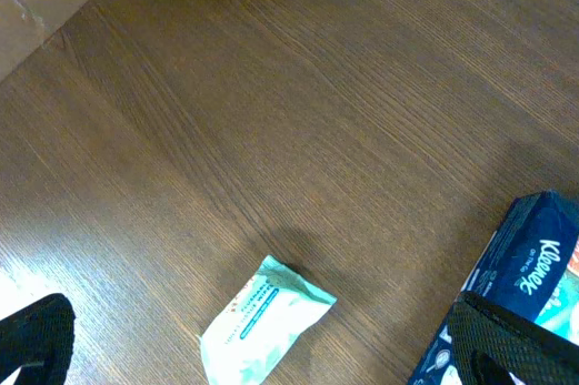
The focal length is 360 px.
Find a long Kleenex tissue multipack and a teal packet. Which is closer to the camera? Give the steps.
Long Kleenex tissue multipack: pixel (549, 272), depth: about 25.8 cm
Teal packet: pixel (278, 305), depth: about 28.8 cm
Compare the depths: 25.8 < 28.8
Closer to the camera: long Kleenex tissue multipack
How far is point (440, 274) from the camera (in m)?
0.32
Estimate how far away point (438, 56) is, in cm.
36.5
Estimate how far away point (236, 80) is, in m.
0.39
